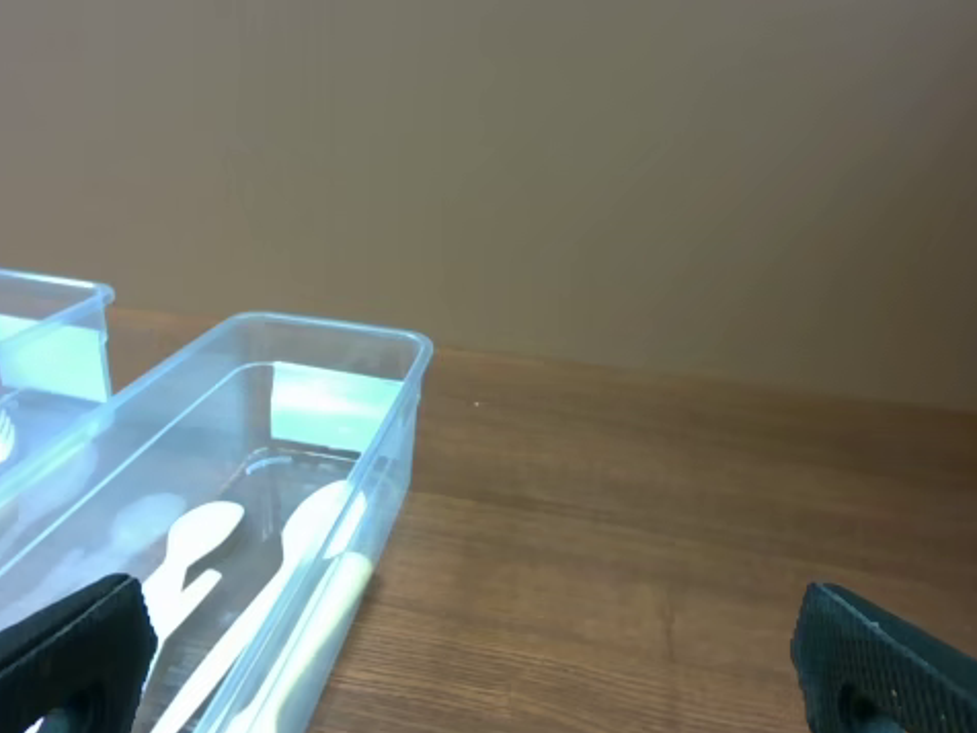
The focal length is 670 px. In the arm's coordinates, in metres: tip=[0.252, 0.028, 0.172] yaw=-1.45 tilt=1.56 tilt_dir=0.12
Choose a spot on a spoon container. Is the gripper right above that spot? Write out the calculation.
Spoon container: pixel (286, 545)
Where the gripper would land: below the image
Offset right in the image ≈ -0.088 m
Offset up in the image ≈ 0.217 m
Image right, in the arm's axes = (cos(yaw), sin(yaw)) = (cos(-1.45), sin(-1.45)) = (0.121, -0.993)
Image up, in the arm's axes = (-sin(yaw), cos(yaw)) = (0.993, 0.121)
Move = offset right · image right + offset up · image up = -0.088 · (0.121, -0.993) + 0.217 · (0.993, 0.121) = (0.205, 0.114) m
Goal = tip + move = (0.252, 0.028) + (0.205, 0.114) = (0.457, 0.142) m
Length of the move = √(0.205² + 0.114²) = 0.235 m
Lined up (within 0.02 m)? 0.235 ≥ 0.02, so no
